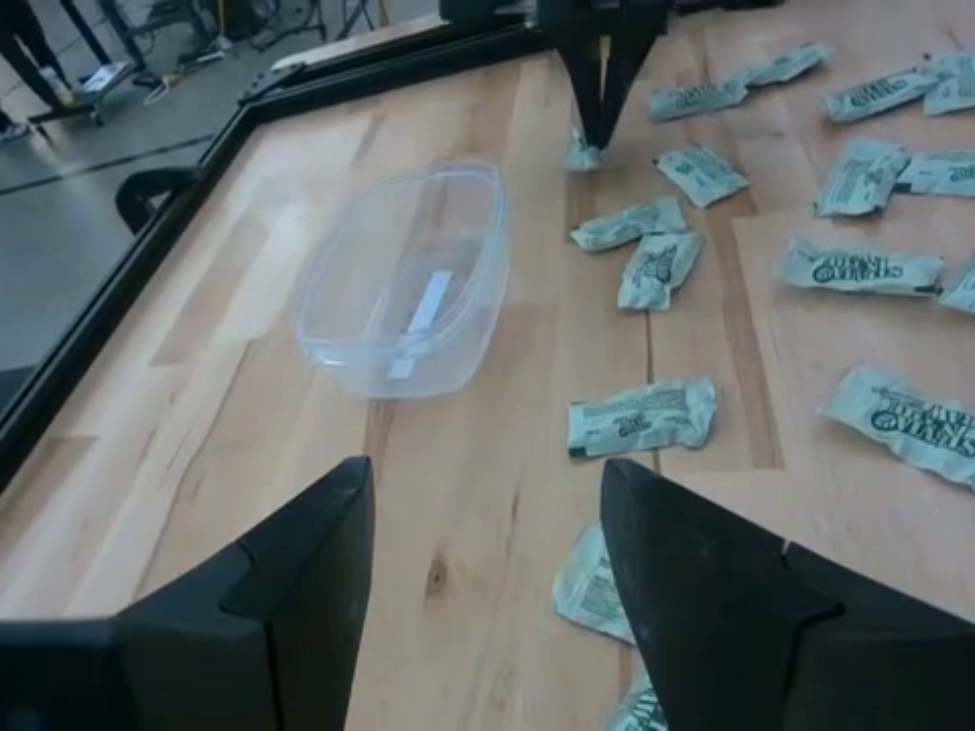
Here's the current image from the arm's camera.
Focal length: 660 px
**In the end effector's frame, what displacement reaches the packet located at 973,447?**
Right: 17.1 centimeters, down: 4.3 centimeters, forward: 9.9 centimeters

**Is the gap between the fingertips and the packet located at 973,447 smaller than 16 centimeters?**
Nope

